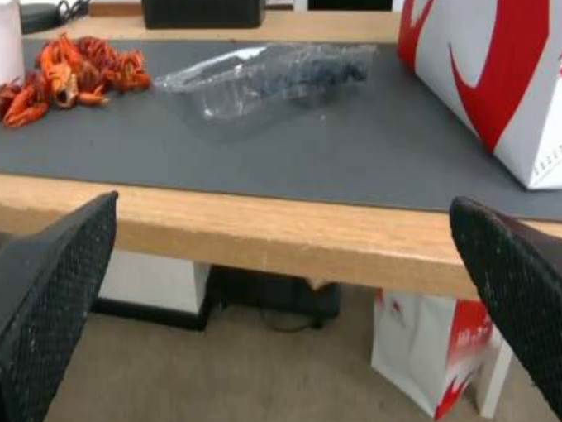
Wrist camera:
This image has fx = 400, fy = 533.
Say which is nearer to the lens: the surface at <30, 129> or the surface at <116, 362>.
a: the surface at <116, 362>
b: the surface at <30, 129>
b
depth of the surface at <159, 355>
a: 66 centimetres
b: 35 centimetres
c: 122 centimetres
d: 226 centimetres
c
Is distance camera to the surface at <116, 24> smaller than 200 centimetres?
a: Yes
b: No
a
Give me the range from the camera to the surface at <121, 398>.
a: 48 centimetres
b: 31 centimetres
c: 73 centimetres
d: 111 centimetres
d
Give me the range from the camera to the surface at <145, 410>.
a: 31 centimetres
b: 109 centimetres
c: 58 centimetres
b
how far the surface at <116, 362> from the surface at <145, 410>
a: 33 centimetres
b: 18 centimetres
b
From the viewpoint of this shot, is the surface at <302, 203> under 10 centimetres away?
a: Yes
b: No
b
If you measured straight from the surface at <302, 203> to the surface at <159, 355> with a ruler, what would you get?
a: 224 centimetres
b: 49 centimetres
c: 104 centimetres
c
